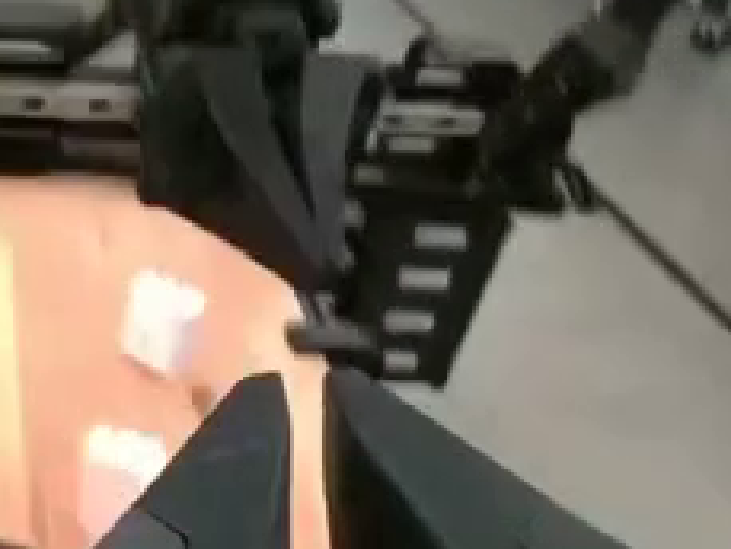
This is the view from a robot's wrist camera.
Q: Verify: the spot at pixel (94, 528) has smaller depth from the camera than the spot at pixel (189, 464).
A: Nope.
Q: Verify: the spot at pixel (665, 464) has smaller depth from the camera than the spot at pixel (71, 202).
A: Nope.
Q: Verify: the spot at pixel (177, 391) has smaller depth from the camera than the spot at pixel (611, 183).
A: Yep.
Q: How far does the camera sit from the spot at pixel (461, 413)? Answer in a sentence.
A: The camera is separated from the spot at pixel (461, 413) by 224.1 centimeters.
